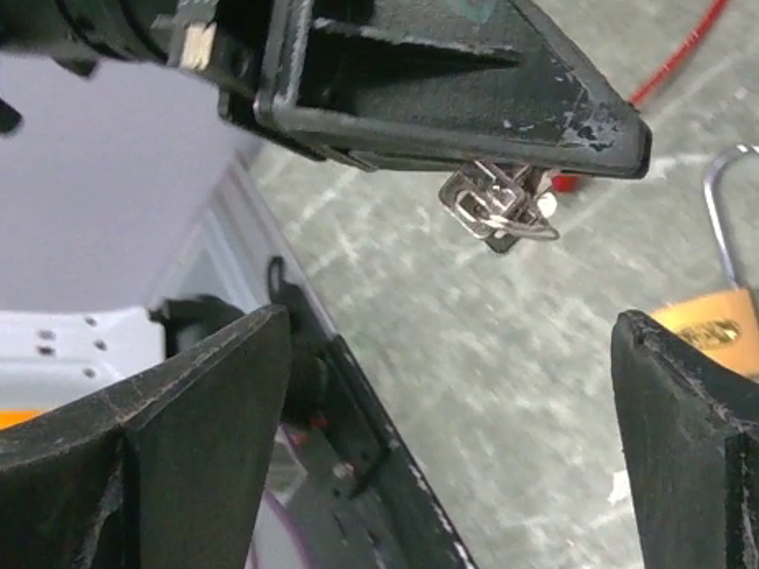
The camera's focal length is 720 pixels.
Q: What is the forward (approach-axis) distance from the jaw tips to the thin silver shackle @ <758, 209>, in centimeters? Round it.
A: 18 centimeters along the approach axis.
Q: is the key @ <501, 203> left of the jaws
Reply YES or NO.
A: NO
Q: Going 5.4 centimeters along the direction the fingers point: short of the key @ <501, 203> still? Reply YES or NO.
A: NO
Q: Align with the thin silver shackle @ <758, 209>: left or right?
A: Looks like right.
